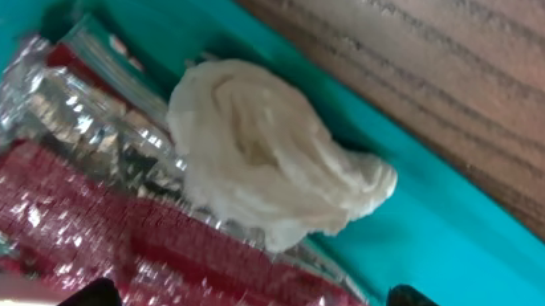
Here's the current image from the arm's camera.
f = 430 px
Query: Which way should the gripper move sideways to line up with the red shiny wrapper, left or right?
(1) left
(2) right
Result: 1
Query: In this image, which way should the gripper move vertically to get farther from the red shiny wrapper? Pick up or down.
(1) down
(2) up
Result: 1
